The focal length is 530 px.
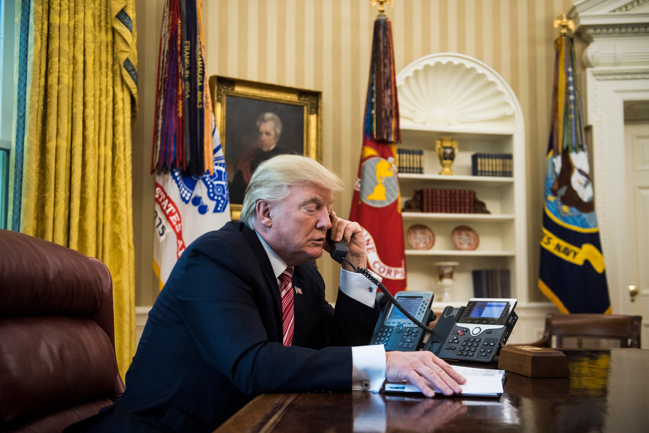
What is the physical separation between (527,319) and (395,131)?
178 cm

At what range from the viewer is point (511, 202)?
13.2ft

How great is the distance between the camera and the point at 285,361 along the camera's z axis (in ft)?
3.41

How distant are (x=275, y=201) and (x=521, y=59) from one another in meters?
3.45

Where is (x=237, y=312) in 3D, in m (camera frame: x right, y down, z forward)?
(-0.18, 0.20, 1.12)

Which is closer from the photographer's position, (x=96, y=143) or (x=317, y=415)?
(x=317, y=415)

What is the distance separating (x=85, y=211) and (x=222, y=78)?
49.3 inches

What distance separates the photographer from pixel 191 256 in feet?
4.09

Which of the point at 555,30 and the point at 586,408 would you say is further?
the point at 555,30

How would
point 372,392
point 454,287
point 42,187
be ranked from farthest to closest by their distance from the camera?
point 454,287
point 42,187
point 372,392

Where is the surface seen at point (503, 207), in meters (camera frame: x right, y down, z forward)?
(1.41, -0.07, 4.16)

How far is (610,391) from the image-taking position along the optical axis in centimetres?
104

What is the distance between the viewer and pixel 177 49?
9.96ft

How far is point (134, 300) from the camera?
3.10 meters

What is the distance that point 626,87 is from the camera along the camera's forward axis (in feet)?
13.2

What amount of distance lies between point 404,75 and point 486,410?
3284mm

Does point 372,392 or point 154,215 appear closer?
point 372,392

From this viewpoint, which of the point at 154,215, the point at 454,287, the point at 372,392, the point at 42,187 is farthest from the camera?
the point at 454,287

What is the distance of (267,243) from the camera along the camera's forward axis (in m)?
1.48

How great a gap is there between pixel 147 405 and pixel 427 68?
3481 mm

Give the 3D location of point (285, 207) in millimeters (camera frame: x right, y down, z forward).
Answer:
(-106, -24, 1438)

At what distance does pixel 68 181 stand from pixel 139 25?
1.36 metres

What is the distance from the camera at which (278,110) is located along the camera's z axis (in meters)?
3.61
